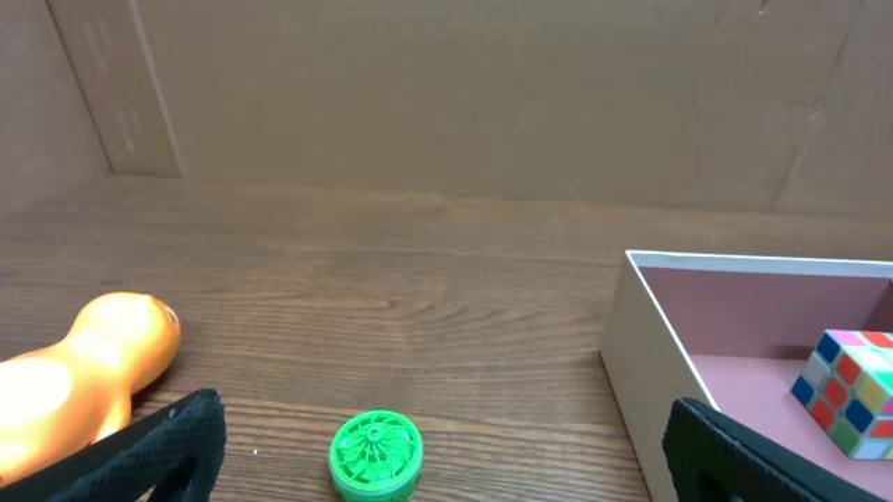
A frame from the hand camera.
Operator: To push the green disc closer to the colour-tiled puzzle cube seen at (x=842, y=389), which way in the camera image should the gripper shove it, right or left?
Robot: right
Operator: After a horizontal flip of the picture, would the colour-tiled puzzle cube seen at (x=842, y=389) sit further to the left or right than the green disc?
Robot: left
